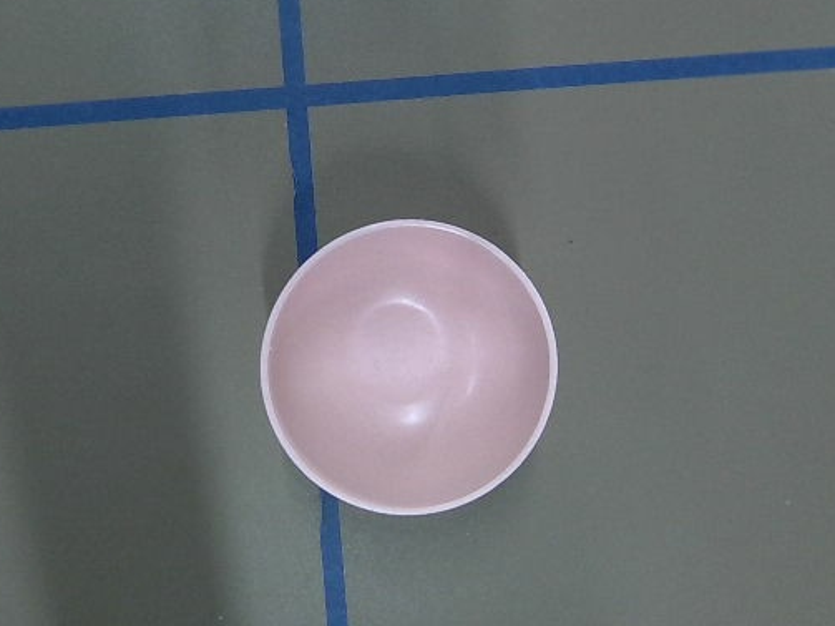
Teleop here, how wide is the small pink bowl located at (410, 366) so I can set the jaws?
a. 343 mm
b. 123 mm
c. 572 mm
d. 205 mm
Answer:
b.
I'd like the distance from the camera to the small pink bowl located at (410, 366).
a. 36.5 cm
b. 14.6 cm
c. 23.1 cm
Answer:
a.
